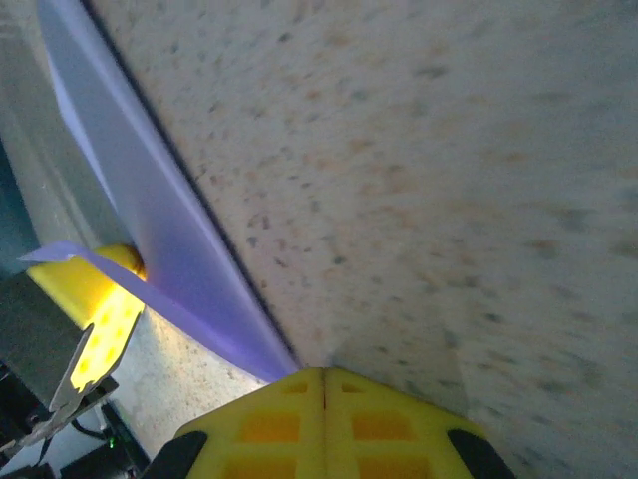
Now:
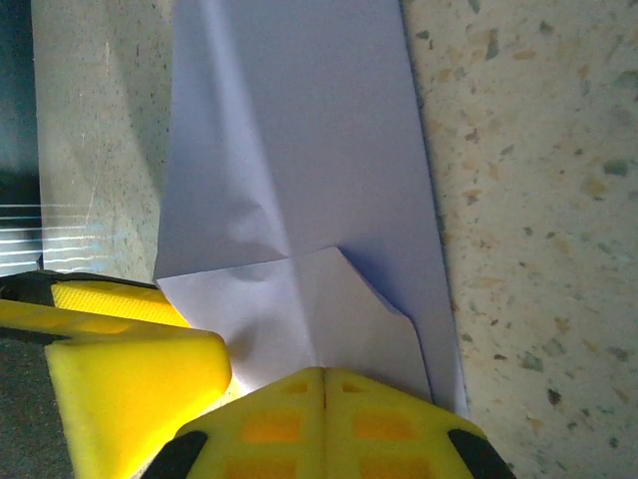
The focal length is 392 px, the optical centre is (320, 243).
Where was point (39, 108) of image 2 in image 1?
[32, 219]
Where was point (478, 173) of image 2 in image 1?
[155, 86]
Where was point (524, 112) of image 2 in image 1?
[150, 43]
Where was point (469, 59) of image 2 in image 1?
[131, 30]
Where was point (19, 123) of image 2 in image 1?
[24, 239]
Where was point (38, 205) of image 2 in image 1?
hidden
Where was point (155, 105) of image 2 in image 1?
[70, 159]
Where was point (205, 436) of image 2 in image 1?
on the gripper
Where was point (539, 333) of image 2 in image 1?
[198, 150]
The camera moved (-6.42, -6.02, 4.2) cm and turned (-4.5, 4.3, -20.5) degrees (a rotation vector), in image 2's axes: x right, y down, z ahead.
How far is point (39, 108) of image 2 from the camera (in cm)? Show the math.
In image 1: (32, 219)
Lens distortion: small
Without the rotation = (32, 219) rotated by (4.5, -4.3, 20.5) degrees = (14, 73)
Shift in y = 73 - 108 = -35 px
Pixels from centre = 73 - 243 = -170 px
Depth = (focal length * move down - pixels from centre * move ahead) / shift = (392 * (-6.02) - (-170) * 4.2) / (-35) = (-2359.84 - (-714)) / (-35) = -1645.84 / (-35) = 47.0 cm
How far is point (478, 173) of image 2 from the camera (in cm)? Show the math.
In image 1: (155, 86)
Lens distortion: small
Without the rotation = (155, 86) rotated by (4.5, -4.3, 20.5) degrees = (189, -13)
Shift in x = 189 - 478 = -289 px
Pixels from centre = 189 - 320 = -131 px
Depth = (focal length * move right - pixels from centre * move ahead) / shift = (392 * (-6.42) - (-131) * 4.2) / (-289) = (-2516.64 - (-550.2)) / (-289) = -1966.44 / (-289) = 6.8 cm
